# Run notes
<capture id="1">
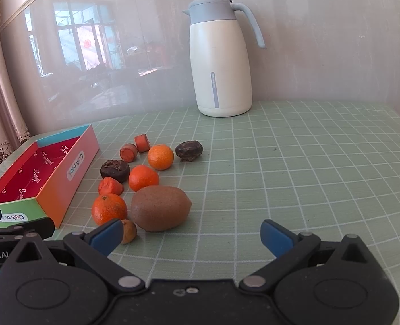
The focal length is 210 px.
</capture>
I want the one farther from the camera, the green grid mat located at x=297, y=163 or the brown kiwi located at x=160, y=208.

the green grid mat

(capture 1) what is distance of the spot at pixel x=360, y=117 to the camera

0.381 m

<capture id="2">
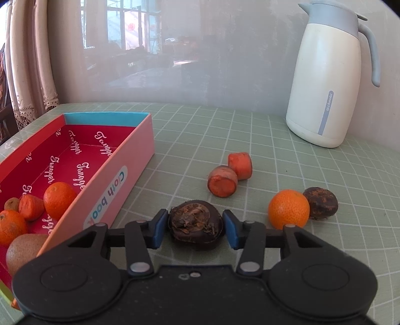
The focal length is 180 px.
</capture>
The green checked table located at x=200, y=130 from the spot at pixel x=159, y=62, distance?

0.235 m

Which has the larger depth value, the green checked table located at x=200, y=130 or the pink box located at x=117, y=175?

the green checked table

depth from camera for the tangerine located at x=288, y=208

0.139 m

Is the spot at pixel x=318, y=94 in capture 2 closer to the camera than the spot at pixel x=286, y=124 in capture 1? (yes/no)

yes

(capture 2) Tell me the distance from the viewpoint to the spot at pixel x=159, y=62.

0.395 m

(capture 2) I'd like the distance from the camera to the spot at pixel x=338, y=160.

0.243 m

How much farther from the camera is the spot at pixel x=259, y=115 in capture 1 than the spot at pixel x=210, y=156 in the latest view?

0.190 m

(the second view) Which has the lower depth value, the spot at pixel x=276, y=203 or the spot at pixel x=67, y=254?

the spot at pixel x=67, y=254

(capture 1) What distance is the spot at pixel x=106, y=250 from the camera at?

0.098 m

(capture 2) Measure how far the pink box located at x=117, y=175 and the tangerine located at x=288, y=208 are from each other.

0.153 m

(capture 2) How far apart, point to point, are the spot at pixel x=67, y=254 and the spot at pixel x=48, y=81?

0.698 m

